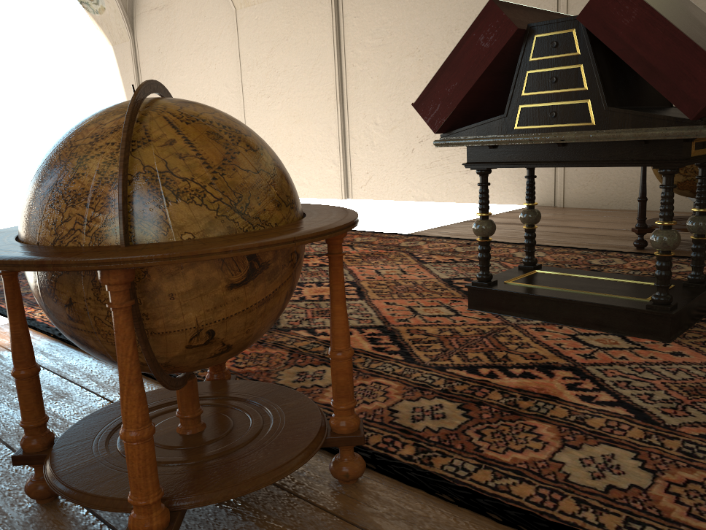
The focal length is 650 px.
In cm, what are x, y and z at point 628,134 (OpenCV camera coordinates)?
(144, -68, 342)

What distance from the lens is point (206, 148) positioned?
1852 millimetres

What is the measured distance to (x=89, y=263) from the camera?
1557 millimetres

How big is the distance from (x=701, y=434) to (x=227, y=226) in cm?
201

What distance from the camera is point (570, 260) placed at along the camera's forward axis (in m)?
5.98

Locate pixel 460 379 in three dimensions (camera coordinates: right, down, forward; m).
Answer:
(0.54, 0.57, 3.21)

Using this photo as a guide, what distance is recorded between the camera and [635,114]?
11.2 ft

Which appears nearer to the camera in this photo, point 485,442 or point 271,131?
point 485,442

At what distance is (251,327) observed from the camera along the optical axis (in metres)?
2.00

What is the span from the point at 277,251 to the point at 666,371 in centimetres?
224

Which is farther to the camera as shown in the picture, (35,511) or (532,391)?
(532,391)

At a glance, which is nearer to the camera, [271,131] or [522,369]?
[522,369]

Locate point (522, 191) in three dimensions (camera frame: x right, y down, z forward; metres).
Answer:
(2.79, -1.21, 10.70)

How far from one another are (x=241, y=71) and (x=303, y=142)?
2.56 m

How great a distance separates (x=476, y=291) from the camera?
174 inches

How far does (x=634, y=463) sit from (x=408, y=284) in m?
3.11

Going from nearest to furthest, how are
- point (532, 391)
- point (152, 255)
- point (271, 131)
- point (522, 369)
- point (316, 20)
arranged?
point (152, 255) < point (532, 391) < point (522, 369) < point (316, 20) < point (271, 131)

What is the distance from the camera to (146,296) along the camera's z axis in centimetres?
177

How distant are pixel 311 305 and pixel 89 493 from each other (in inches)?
117

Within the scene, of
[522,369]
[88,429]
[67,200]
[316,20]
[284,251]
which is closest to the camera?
[67,200]

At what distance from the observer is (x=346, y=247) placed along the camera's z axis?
731 centimetres

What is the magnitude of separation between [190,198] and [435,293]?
3.41m

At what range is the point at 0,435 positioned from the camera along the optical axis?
9.51 ft
